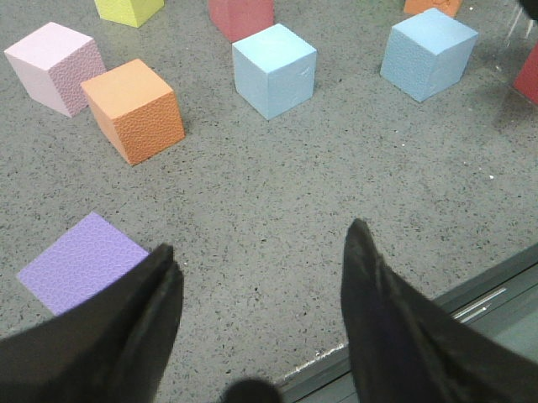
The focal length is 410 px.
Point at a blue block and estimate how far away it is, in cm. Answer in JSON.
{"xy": [430, 45], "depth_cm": 39.7}
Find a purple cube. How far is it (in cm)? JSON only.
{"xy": [92, 255], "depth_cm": 26.2}
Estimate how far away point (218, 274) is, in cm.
31.7
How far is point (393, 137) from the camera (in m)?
0.404
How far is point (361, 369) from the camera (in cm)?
10.1
